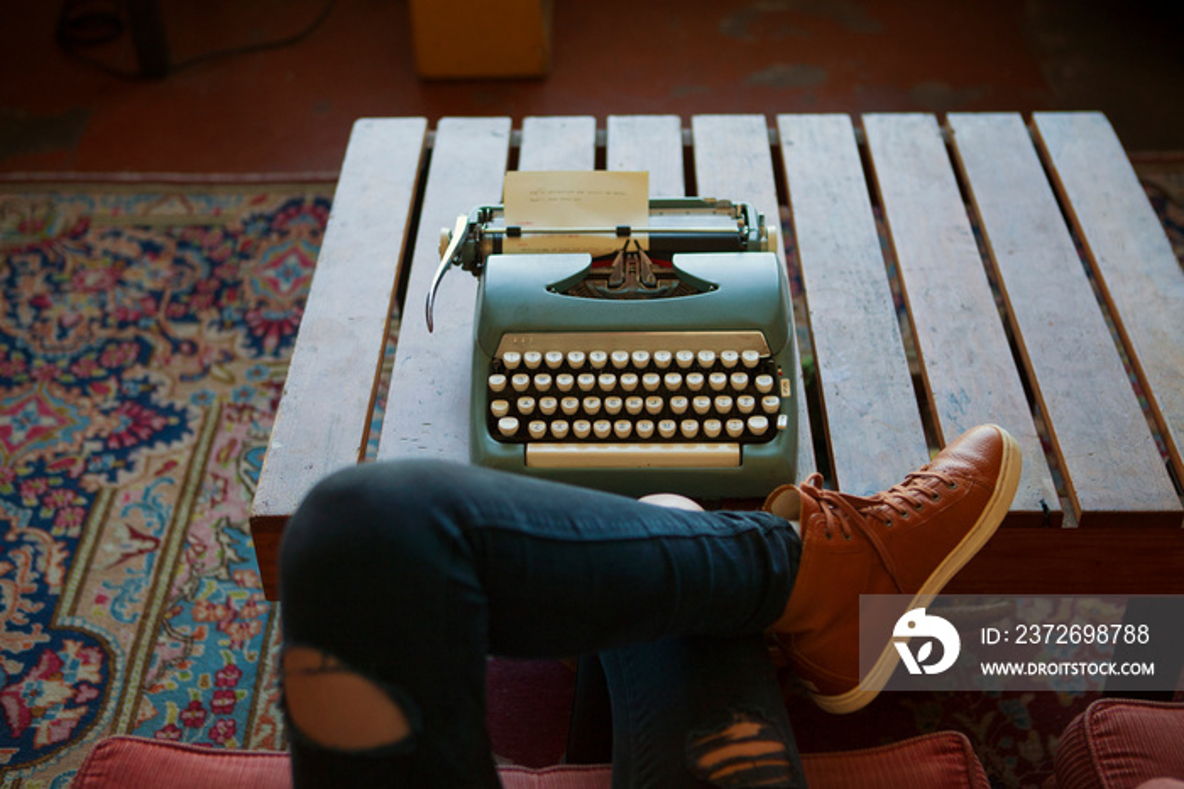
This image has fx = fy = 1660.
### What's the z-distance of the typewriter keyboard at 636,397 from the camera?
Roughly 149.1 centimetres from the viewpoint.

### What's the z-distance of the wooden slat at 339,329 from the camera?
Roughly 166.8 centimetres from the viewpoint.

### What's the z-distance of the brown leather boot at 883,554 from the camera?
Roughly 143.1 centimetres from the viewpoint.

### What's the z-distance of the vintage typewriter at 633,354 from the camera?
Roughly 149.2 centimetres from the viewpoint.

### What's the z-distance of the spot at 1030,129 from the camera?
Roughly 195.2 centimetres from the viewpoint.

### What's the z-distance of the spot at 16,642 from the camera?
Roughly 182.5 centimetres from the viewpoint.

